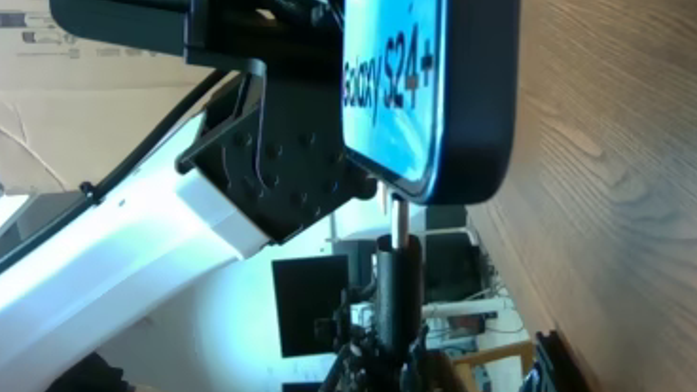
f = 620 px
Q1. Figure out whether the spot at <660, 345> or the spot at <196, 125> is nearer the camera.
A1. Looks like the spot at <196, 125>.

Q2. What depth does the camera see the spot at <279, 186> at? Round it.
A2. Close to 10 inches.

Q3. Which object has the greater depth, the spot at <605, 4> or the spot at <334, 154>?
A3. I'd go with the spot at <605, 4>.

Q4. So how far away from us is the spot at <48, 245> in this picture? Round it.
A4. 12 inches or so.

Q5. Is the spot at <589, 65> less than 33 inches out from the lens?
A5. Yes.

